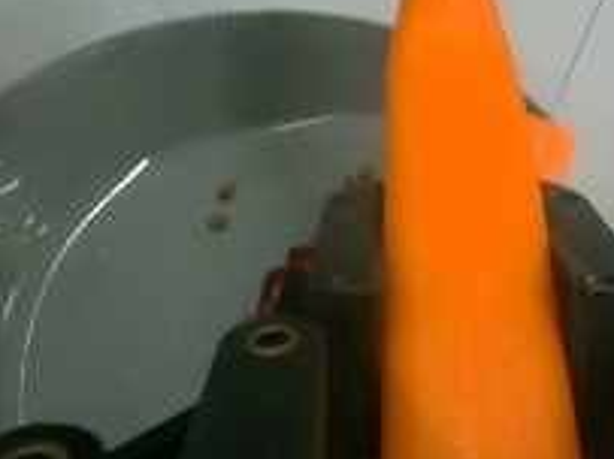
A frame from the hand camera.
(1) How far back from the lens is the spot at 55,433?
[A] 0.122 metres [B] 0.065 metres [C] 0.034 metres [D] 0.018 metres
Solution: B
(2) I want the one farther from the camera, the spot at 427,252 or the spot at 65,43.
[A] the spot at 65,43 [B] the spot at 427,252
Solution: A
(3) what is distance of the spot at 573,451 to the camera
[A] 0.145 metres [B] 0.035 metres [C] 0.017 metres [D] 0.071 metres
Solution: D
